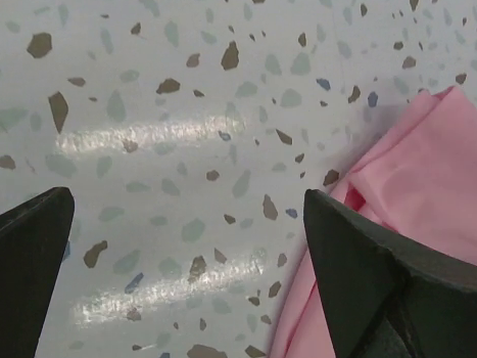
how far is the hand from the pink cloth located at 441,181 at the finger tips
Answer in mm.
approximately 238 mm
